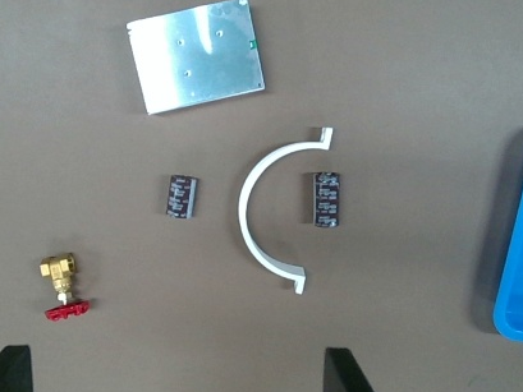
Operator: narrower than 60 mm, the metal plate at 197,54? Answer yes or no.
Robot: No
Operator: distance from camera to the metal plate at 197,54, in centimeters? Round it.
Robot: I'd say 53 cm.
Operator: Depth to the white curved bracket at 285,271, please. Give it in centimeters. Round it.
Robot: 59 cm.
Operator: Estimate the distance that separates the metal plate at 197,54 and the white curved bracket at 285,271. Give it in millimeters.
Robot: Somewhere around 269 mm.
